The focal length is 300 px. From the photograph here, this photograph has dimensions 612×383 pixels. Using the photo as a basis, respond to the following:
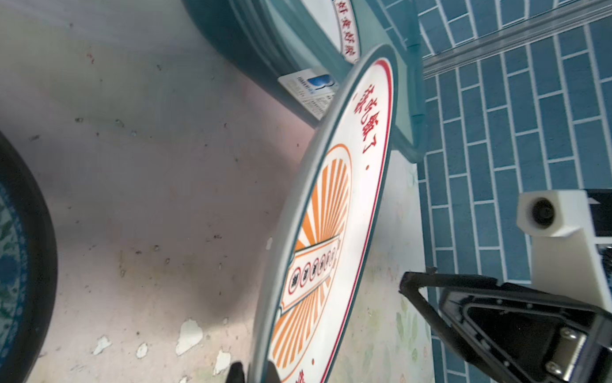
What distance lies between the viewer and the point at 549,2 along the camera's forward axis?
68.2 cm

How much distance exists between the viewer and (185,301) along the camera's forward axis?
175 millimetres

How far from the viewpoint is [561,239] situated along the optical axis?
0.790 feet

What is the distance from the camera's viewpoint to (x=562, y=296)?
21.5cm

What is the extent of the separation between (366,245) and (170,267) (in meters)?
0.130

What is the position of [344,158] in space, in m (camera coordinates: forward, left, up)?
(0.138, -0.016, 0.013)

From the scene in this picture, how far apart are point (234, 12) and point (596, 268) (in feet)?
0.896

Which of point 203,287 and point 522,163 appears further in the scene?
point 522,163

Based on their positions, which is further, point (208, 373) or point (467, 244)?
point (467, 244)

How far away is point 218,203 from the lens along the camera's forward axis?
0.207 m

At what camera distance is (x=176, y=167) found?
18.0 centimetres

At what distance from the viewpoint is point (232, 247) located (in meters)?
0.214

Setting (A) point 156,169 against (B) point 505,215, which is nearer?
(A) point 156,169

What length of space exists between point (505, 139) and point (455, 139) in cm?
9.1

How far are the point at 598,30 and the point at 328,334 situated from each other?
2.662ft

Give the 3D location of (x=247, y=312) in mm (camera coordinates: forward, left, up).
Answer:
(219, 46, -86)

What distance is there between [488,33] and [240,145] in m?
0.741

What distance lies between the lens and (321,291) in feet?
0.580

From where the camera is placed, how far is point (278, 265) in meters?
0.074

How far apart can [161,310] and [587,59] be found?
0.861m

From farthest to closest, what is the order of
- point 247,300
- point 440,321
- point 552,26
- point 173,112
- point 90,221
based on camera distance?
point 552,26 > point 440,321 > point 247,300 > point 173,112 > point 90,221

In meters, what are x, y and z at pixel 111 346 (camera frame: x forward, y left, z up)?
(0.135, 0.100, -0.074)

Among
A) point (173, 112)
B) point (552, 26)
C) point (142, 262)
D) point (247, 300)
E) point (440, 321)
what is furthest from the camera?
point (552, 26)
